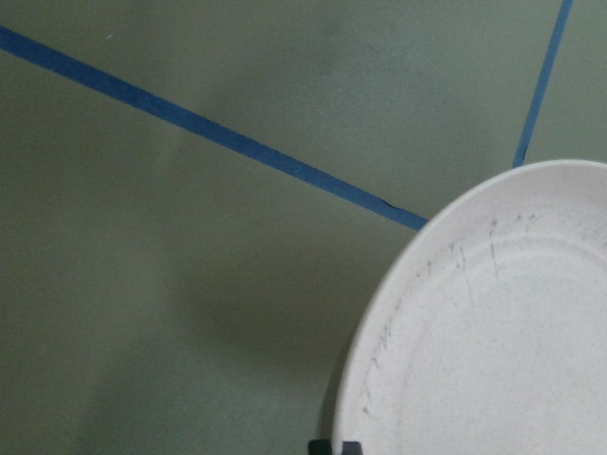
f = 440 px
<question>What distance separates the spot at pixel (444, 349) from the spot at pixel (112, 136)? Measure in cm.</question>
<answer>About 18.3 cm.</answer>
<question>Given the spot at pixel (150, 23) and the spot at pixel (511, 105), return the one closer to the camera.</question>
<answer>The spot at pixel (150, 23).</answer>
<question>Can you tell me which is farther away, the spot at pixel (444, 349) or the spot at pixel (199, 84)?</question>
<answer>The spot at pixel (199, 84).</answer>
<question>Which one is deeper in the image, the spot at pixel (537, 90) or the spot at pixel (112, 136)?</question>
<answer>The spot at pixel (537, 90).</answer>
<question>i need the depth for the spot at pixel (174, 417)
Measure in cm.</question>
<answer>About 23.9 cm.</answer>
